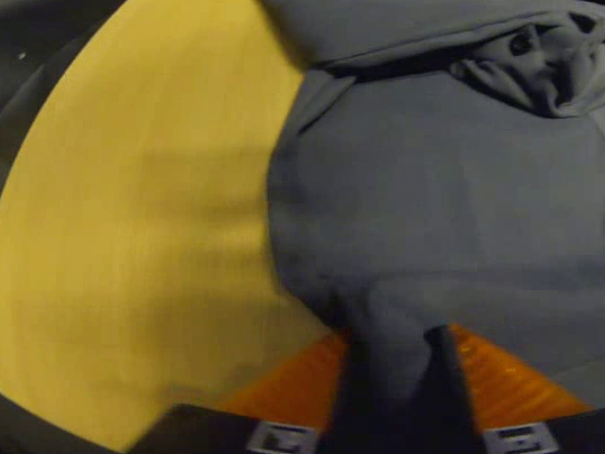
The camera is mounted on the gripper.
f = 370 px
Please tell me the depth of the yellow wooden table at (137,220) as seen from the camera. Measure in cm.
21.2
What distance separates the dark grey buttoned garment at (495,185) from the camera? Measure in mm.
158
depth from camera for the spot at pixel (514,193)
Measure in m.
0.153
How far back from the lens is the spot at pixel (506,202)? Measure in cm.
15.2
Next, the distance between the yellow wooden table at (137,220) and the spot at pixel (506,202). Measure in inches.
8.4
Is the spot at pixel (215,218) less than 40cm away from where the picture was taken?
Yes.
